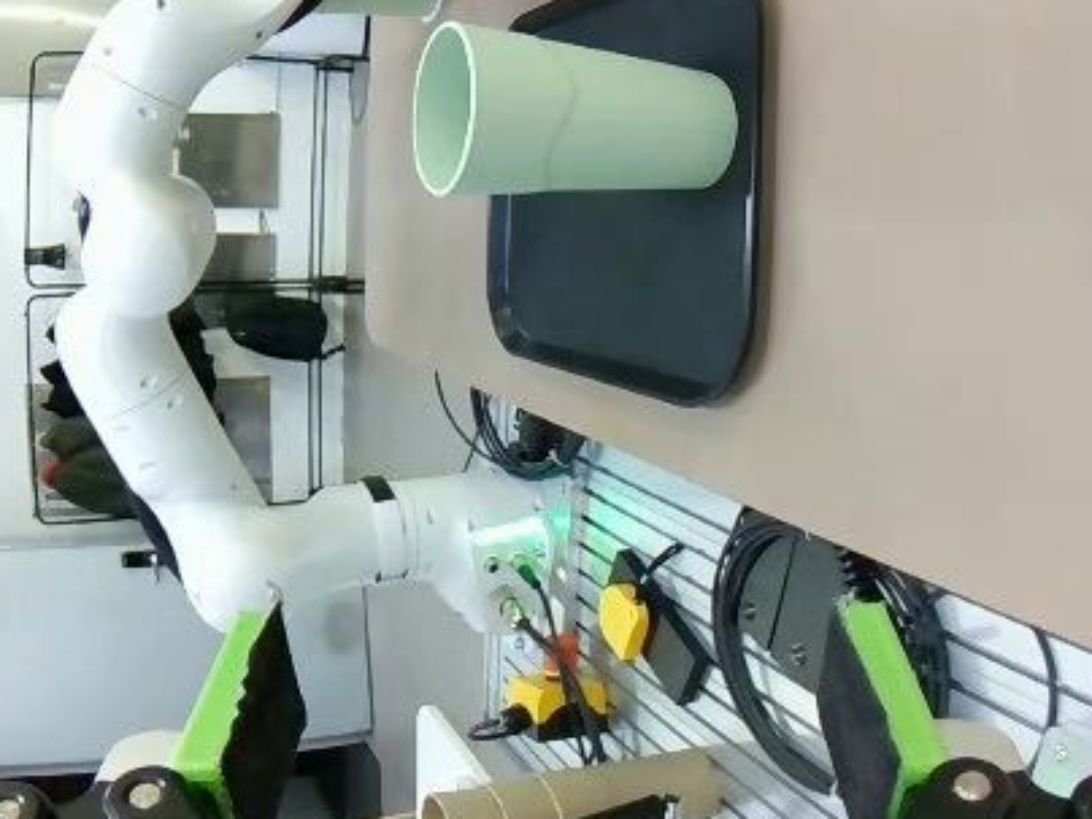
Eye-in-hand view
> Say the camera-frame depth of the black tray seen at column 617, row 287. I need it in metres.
0.638 metres
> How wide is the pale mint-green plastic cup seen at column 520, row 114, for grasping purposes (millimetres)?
73 millimetres
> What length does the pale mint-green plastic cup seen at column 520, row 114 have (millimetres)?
171 millimetres
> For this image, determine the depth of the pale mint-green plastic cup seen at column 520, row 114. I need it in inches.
17.6 inches
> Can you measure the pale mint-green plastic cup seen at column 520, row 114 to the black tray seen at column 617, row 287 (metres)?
0.210 metres
